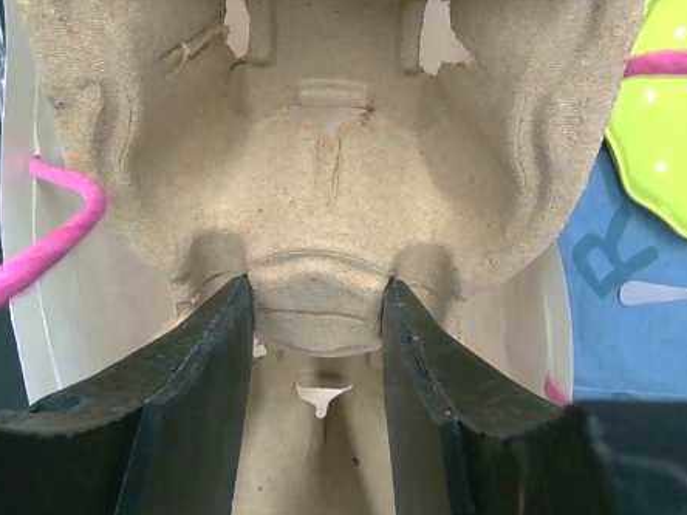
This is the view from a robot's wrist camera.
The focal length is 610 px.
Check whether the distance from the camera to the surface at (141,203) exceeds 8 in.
Nope
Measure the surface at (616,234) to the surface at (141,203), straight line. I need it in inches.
About 14.8 in apart.
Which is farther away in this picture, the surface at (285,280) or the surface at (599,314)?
The surface at (599,314) is more distant.
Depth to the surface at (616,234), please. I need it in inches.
16.6 in from the camera.
